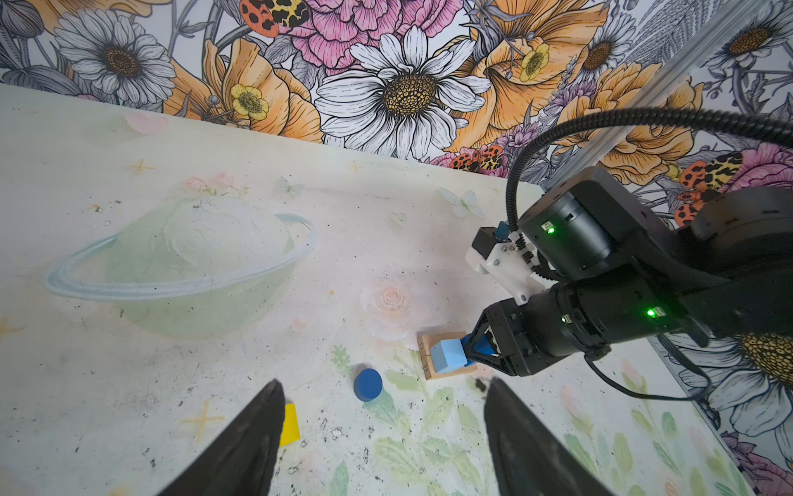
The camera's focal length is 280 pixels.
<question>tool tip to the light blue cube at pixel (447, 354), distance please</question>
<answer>26.6 cm from the fingertips.</answer>
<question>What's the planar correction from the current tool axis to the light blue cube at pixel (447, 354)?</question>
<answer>Shift 7.7 cm to the right and 18.0 cm down.</answer>
